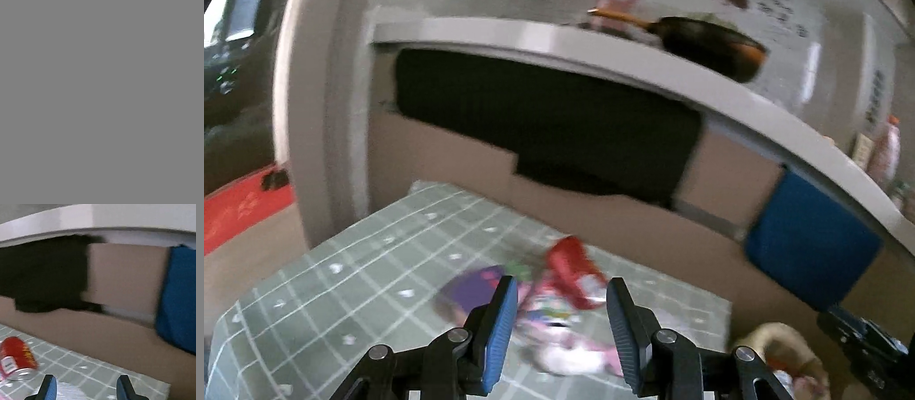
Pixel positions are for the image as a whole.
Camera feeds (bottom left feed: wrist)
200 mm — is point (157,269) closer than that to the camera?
No.
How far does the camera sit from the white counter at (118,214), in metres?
0.304
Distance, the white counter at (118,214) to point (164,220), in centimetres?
8.0
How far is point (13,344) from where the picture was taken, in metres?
0.372
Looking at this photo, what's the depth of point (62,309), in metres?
0.463
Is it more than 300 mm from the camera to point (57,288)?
Yes.
